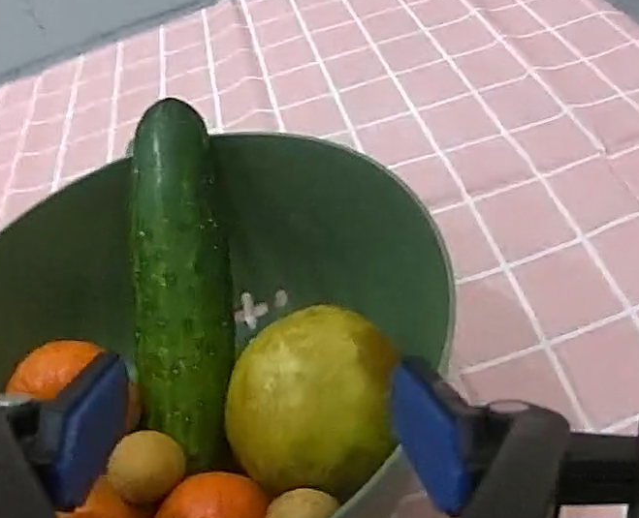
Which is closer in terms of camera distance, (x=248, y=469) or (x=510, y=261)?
(x=248, y=469)

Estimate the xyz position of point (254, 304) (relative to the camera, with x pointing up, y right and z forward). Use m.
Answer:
(-0.021, -0.029, 0.326)

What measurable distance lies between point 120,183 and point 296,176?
0.251ft

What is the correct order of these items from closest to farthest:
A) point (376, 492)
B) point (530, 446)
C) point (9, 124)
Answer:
point (530, 446) < point (376, 492) < point (9, 124)

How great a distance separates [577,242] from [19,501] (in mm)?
288

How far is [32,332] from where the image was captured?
0.290 meters

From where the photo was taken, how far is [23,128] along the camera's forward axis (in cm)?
53.2

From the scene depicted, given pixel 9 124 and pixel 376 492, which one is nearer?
pixel 376 492

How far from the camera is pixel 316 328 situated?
0.236m

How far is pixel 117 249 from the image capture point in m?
0.309

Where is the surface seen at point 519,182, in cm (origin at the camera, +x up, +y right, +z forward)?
(3.7, 10.0, 35.3)

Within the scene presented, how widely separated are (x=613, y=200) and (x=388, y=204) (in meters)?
0.139

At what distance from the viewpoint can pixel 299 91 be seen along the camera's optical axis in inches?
18.38

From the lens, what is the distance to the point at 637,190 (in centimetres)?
32.7

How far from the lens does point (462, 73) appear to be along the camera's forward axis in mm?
439

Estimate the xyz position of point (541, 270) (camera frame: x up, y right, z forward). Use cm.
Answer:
(-0.6, 9.8, 30.9)

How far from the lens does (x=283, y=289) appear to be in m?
0.322

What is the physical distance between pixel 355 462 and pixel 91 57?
0.500 meters

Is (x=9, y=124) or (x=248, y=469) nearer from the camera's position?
(x=248, y=469)

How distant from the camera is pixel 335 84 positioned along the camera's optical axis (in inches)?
18.27

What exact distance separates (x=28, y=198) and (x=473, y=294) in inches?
11.81

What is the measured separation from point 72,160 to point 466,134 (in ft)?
0.870

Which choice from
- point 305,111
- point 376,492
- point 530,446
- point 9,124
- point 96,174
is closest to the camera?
point 530,446
